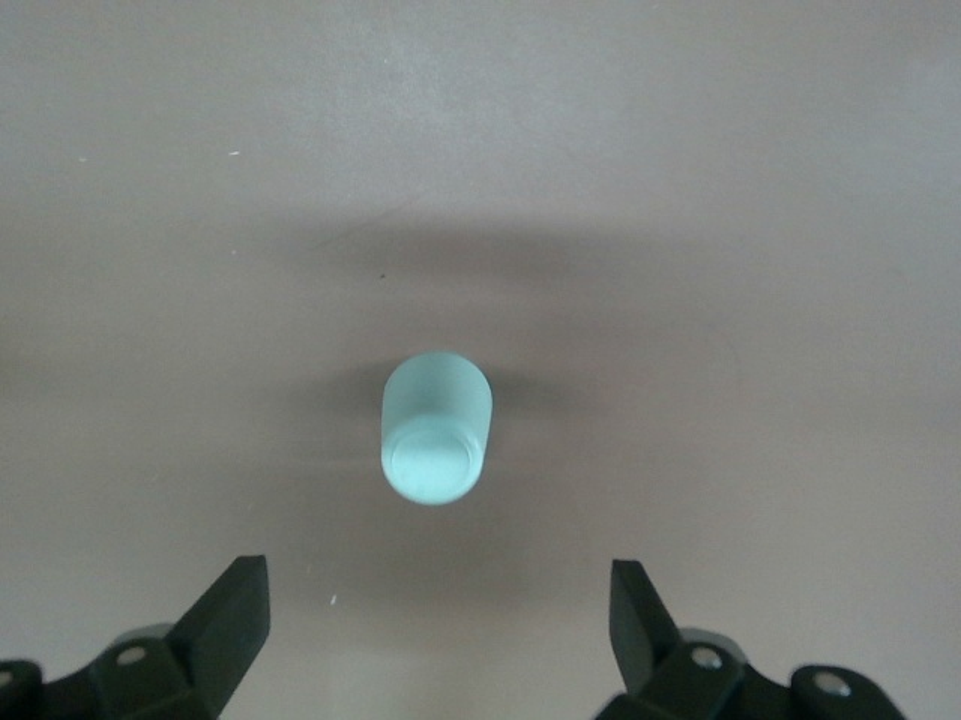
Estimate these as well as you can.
### Does aligning the hand with the light blue cup near 439,401 involve moving right?
No.

### Tool tip moves 0.4 m along its heading. Still short of the light blue cup near 439,401 afterwards?
No.

### What vertical jog, in the gripper's frame, puts the fingertips in line with the light blue cup near 439,401, in meters? Roughly is fine.
0.02 m up.

